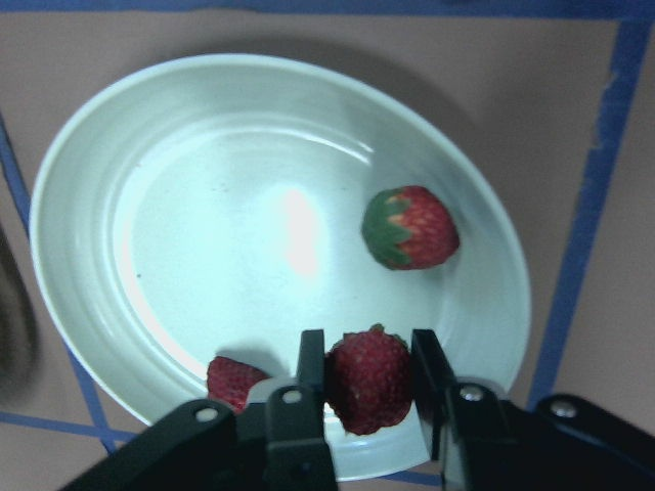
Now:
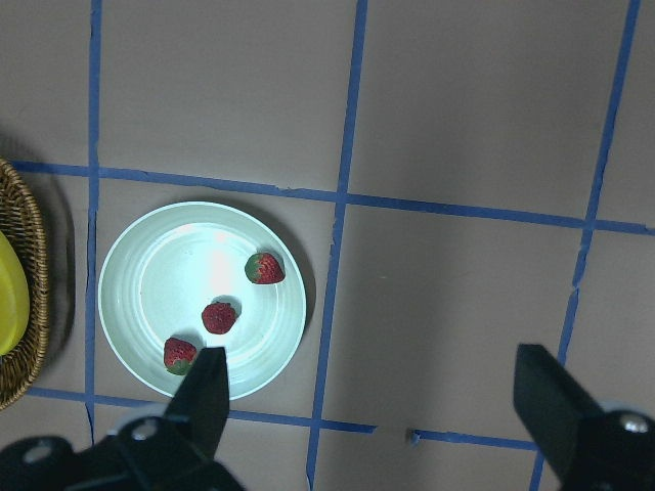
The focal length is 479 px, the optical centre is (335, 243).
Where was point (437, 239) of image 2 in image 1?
out of view
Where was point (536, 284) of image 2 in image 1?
out of view
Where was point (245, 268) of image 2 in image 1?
[362, 228]
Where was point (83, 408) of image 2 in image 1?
[99, 445]
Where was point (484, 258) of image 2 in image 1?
out of view
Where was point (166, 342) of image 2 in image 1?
[209, 366]
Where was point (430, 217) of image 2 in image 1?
out of view
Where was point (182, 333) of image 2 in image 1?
[239, 349]
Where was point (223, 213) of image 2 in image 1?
[286, 83]
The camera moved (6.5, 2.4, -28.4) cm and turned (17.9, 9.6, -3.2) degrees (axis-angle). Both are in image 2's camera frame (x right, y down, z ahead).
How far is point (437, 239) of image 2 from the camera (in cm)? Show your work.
In image 1: out of view, so can't triangulate
Depth ~ 46.1 cm
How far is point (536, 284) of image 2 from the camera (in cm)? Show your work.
In image 1: out of view, so can't triangulate
Depth ~ 46.7 cm
